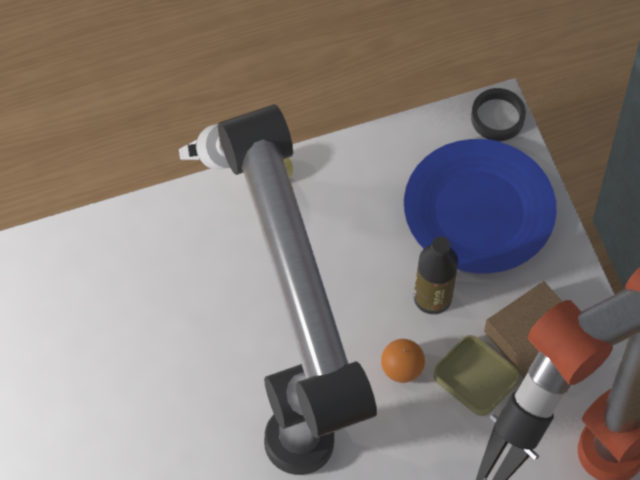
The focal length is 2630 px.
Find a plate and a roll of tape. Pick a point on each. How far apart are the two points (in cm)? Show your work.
Plate: pixel (481, 204), depth ≈ 452.2 cm
Roll of tape: pixel (500, 96), depth ≈ 461.6 cm
Gap in the image plane ≈ 19.5 cm
Depth gap = 461.6 - 452.2 = 9.4 cm
Total distance = √(gap in the image plane² + depth gap²) = √(19.5² + 9.4²) = 21.6 cm
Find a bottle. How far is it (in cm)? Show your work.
Location: (436, 277)
Edge pixels: (417, 272), (455, 278)
Apparent span = √((455 - 417)² + (278 - 272)²) = 38 px
Real span ≈ 6.3 cm
Depth = focal length · real span / apparent span = 2630 · 6.3 / 38 = 436.0 cm
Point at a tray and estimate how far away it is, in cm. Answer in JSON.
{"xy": [476, 375], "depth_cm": 437.1}
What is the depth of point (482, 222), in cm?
450.5
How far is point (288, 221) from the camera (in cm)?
402.1
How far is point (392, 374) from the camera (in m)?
4.32
